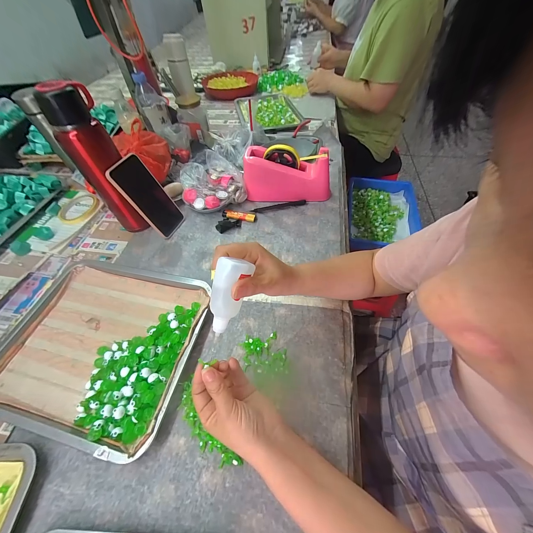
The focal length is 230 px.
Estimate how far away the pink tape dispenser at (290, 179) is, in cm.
54.1
